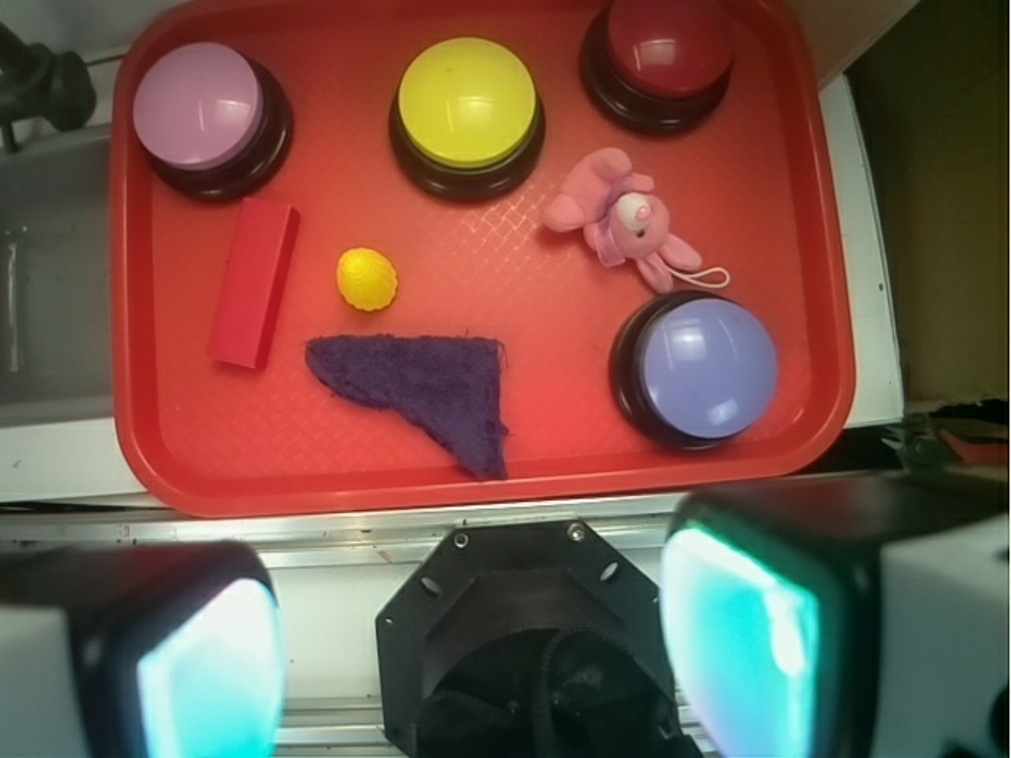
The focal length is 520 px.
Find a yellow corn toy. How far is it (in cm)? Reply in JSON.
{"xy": [365, 278], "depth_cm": 28.0}
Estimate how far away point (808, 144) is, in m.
0.300
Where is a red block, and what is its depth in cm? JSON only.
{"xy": [255, 285], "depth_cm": 28.8}
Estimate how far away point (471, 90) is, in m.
0.272
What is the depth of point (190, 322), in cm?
29.9
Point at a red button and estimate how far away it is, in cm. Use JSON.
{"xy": [661, 46], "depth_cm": 27.4}
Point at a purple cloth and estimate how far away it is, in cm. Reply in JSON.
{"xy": [424, 389], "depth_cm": 29.1}
